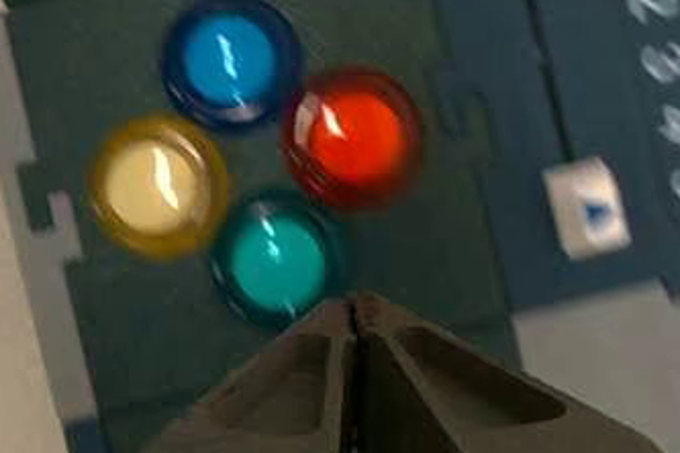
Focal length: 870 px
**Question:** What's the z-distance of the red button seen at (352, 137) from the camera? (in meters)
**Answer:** 0.20 meters

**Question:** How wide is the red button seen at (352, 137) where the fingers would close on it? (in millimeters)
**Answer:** 30 millimeters

